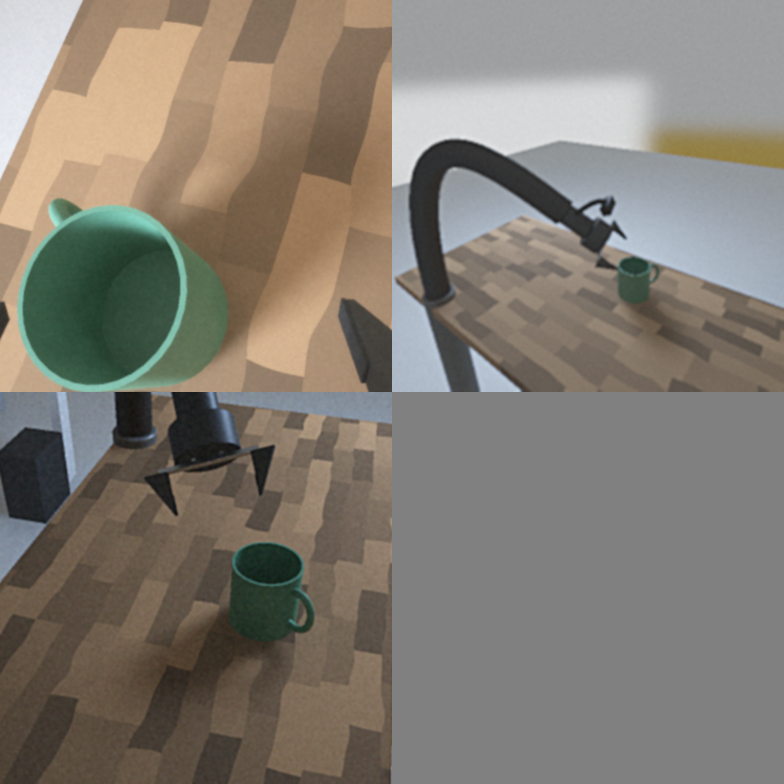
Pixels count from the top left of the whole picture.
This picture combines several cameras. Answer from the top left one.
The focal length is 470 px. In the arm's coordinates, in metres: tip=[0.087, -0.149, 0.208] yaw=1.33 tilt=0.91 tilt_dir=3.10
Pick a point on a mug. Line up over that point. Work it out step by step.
Mug: pixel (118, 302)
Spot straight below the gripper: (257, 341)
Error right in the picture ≈ -0.094 m
Error up in the picture ≈ 0.027 m
Picture right, in the arm's axes = (cos(yaw), sin(yaw)) = (cos(1.33), sin(1.33)) = (0.238, 0.971)
Picture up, in the arm's axes = (-sin(yaw), cos(yaw)) = (-0.971, 0.238)
Move = error right × picture right + error up × picture up = -0.094 × (0.238, 0.971) + 0.027 × (-0.971, 0.238) = (-0.049, -0.085) m
New position = tip + move = (0.087, -0.149) + (-0.049, -0.085) = (0.038, -0.234) m
Length of the move = √((-0.049)² + (-0.085)²) = 0.098 m
Already lined up (within 0.02 m)? 0.098 ≥ 0.02, so no
